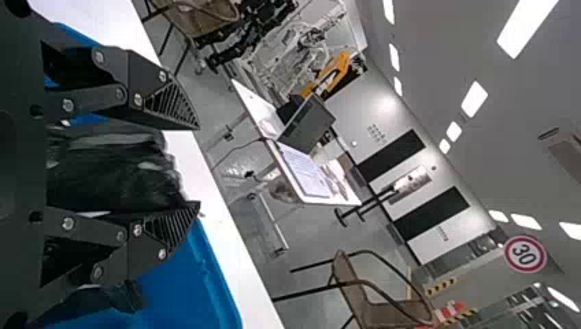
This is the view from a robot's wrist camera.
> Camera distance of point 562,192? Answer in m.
4.08 metres.
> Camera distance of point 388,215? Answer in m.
9.08 metres.
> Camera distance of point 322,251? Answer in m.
3.13 metres.
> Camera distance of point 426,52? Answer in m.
5.32 metres.
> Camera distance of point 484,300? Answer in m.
6.56 metres.
